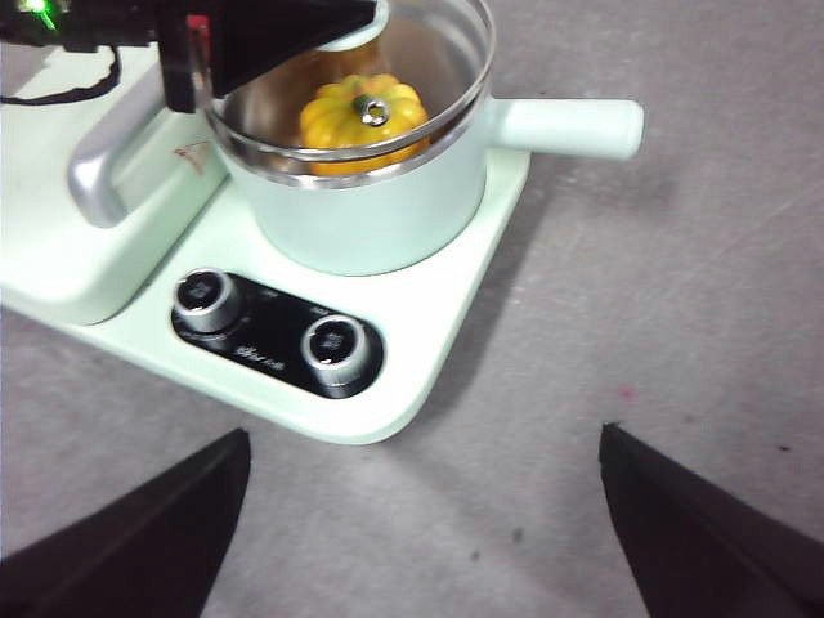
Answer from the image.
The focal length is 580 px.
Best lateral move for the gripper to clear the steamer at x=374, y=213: right.
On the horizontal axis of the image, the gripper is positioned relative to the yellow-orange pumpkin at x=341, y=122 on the right.
